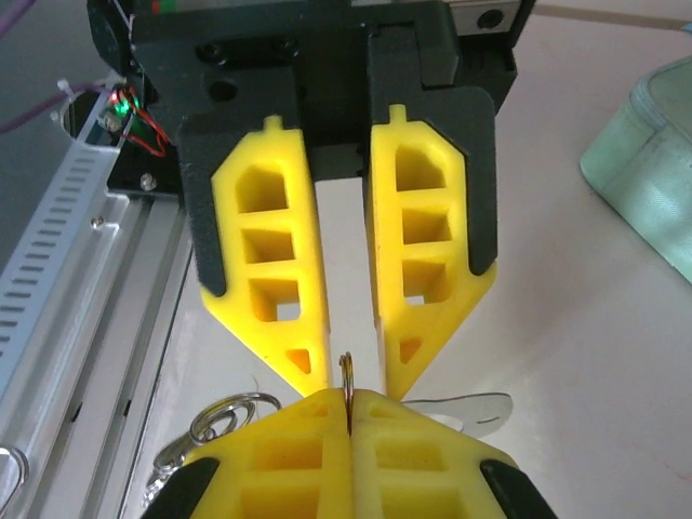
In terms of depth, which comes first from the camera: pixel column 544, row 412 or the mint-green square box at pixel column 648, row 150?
Pixel column 544, row 412.
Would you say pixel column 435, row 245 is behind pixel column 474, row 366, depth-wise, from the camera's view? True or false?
False.
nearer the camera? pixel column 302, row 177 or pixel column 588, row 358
Pixel column 302, row 177.
